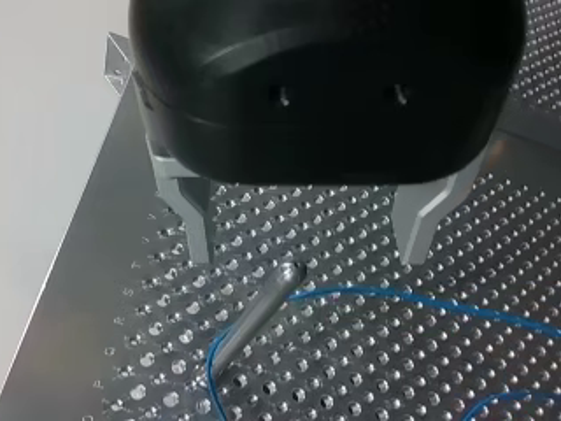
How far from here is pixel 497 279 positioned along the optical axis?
456mm

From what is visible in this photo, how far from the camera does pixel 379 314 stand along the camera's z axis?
0.40 metres

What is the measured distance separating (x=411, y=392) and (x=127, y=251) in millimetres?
221

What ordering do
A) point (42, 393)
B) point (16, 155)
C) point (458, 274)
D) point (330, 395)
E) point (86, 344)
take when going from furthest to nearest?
point (458, 274) > point (16, 155) > point (330, 395) > point (86, 344) > point (42, 393)

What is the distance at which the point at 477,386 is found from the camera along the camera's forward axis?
39.6cm

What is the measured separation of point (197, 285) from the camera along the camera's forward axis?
0.36 meters

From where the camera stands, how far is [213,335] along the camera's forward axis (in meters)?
0.35

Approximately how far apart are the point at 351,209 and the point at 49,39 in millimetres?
306

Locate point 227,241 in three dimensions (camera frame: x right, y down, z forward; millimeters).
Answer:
(-39, 22, 387)

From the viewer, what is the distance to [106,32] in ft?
1.65

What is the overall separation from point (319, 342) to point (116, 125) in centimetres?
22.3

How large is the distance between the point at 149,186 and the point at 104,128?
8.9 cm

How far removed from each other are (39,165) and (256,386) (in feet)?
0.77

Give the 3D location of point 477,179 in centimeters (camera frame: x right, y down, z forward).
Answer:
(18.7, -2.9, 51.4)

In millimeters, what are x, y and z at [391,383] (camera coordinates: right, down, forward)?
(78, 121, 373)

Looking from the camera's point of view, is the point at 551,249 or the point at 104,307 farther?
the point at 551,249

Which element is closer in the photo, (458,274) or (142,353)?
(142,353)

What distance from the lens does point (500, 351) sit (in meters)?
0.42

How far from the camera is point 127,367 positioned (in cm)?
31.9

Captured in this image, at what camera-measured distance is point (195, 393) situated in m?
0.33

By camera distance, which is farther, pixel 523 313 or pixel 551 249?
pixel 551 249

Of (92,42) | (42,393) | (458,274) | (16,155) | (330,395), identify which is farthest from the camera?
(92,42)

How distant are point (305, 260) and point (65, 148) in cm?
20.9
